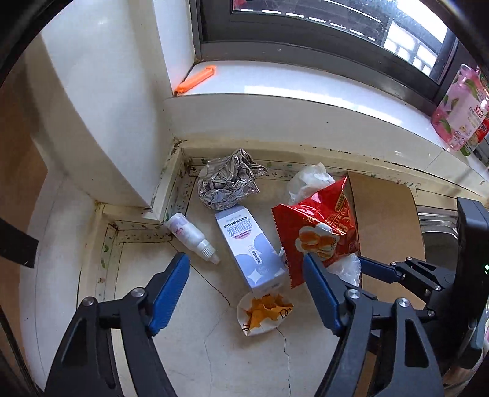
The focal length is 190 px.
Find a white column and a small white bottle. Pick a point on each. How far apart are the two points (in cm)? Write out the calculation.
White column: at (107, 107), depth ≈ 9.0 cm
Small white bottle: at (191, 237), depth ≈ 19.3 cm
Gap across the image ≈ 10.7 cm
Depth gap = 19.3 - 9.0 = 10.3 cm
Distance = sqrt(gap across the image^2 + depth gap^2) = sqrt(10.7^2 + 10.3^2) = 14.9 cm
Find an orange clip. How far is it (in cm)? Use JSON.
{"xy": [196, 81], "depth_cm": 16.9}
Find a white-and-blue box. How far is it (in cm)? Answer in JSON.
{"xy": [251, 250], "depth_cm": 16.6}
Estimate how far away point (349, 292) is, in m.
0.067
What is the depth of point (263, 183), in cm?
24.0
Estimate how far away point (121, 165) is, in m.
0.123
